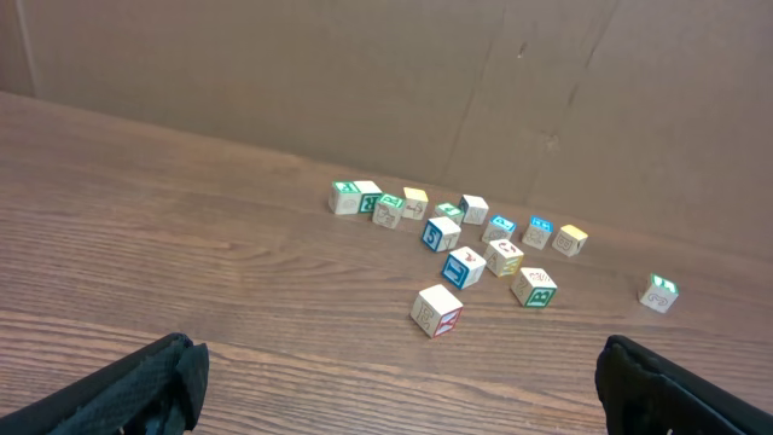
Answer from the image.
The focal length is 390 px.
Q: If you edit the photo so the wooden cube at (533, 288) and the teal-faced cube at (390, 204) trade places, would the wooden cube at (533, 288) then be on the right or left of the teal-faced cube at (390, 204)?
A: Left
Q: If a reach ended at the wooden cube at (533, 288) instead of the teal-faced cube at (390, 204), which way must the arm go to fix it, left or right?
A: Left
